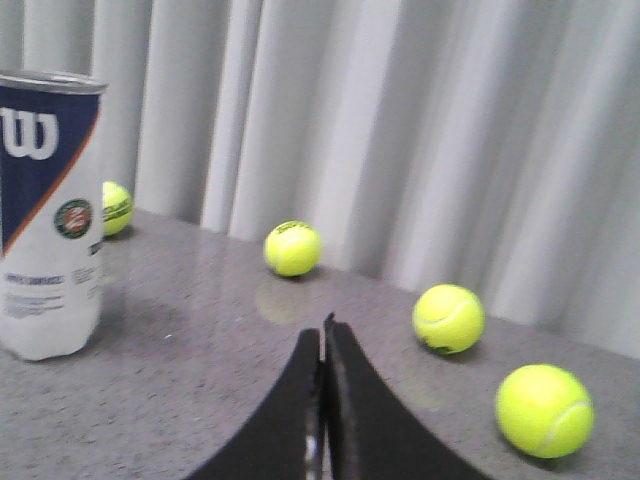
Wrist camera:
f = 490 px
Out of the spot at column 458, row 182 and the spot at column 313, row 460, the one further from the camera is the spot at column 458, row 182.
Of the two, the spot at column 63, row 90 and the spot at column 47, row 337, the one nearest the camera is the spot at column 63, row 90.
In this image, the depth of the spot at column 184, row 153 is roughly 28.1 inches.
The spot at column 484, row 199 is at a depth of 24.4 inches.
